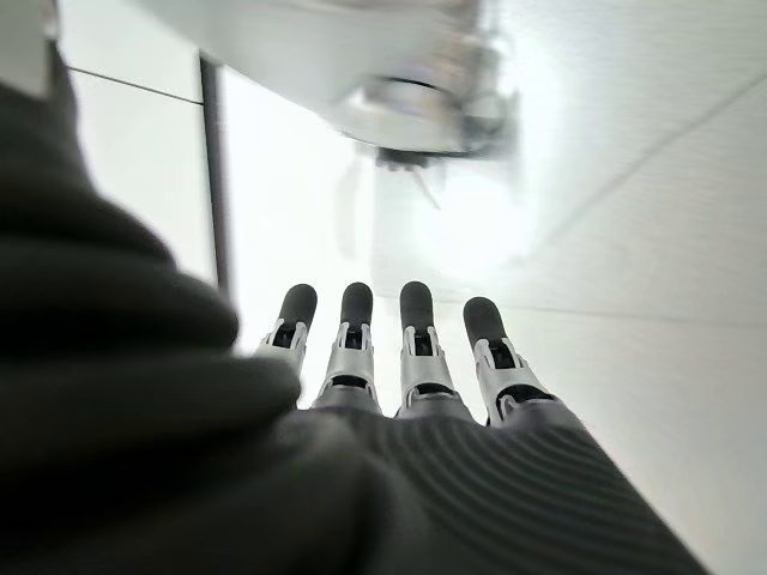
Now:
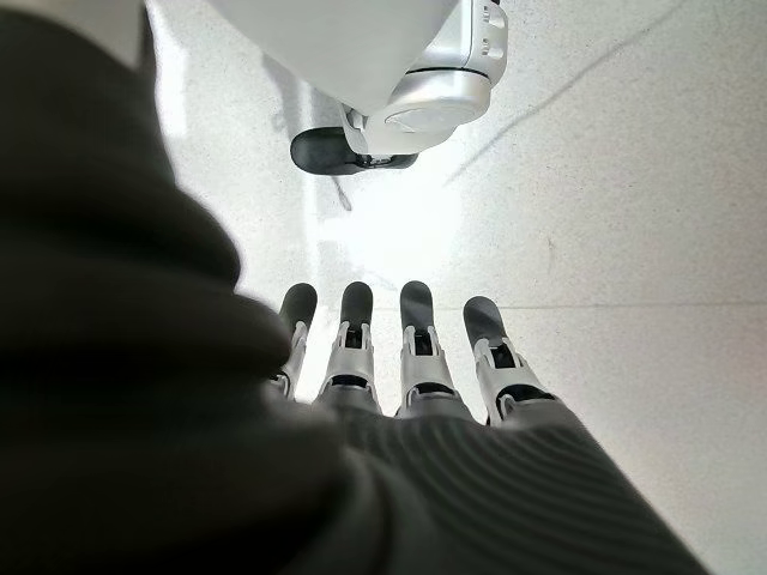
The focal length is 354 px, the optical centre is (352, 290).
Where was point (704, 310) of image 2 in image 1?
out of view
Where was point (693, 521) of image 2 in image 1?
out of view
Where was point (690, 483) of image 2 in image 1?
out of view
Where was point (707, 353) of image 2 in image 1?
out of view
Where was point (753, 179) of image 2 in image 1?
out of view
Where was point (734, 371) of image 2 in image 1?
out of view
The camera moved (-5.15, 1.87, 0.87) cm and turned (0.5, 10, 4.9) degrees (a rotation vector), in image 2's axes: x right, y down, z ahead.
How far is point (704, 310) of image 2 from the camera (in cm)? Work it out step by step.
Match in image 1: out of view, so can't triangulate
Depth by eye ≈ 50.2 cm
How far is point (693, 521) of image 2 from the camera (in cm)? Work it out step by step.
Match in image 1: out of view, so can't triangulate
Depth by eye ≈ 61.3 cm
